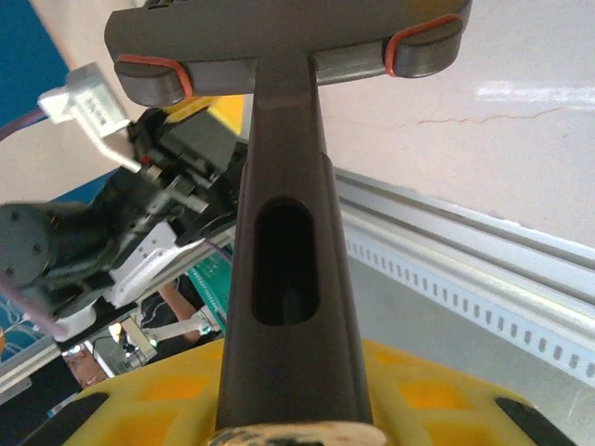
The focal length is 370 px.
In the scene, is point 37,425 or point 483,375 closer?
point 483,375

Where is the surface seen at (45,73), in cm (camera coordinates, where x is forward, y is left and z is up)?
(57.7, 40.0, 23.8)

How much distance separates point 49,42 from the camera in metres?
0.568

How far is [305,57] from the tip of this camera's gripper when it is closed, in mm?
89

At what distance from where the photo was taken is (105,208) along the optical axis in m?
0.312

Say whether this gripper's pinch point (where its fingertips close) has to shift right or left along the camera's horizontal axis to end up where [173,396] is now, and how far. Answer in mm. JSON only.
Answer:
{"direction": "left", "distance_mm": 25}

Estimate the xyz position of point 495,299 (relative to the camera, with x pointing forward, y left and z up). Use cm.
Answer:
(30.7, -17.0, -6.5)

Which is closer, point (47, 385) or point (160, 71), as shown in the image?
point (160, 71)

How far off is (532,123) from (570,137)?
0.021m

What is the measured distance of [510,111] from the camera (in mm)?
215

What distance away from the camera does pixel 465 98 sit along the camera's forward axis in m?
0.233

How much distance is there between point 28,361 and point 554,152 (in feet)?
2.804

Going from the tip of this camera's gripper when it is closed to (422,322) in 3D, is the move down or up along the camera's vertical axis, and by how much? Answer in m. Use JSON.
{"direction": "down", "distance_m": 0.081}

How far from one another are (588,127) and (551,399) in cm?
25.6

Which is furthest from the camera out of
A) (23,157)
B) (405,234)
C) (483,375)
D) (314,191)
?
(23,157)

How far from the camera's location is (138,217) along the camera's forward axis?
318mm

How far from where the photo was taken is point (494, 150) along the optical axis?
23.7cm

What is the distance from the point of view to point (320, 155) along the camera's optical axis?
0.085 metres

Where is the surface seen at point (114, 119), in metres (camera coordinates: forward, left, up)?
(0.264, 0.132, 0.075)

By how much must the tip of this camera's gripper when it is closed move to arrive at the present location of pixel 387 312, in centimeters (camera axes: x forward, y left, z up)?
(37.8, -11.7, -8.2)

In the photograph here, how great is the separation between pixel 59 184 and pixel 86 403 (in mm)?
688

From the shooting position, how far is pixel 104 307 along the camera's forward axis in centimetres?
54.5

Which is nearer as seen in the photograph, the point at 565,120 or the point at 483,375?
the point at 565,120

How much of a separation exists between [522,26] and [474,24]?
0.085 feet

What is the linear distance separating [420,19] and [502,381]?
14.48 inches

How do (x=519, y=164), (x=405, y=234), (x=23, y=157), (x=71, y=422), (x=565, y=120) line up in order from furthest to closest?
(x=23, y=157) → (x=405, y=234) → (x=519, y=164) → (x=565, y=120) → (x=71, y=422)

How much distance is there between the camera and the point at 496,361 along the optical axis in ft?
1.154
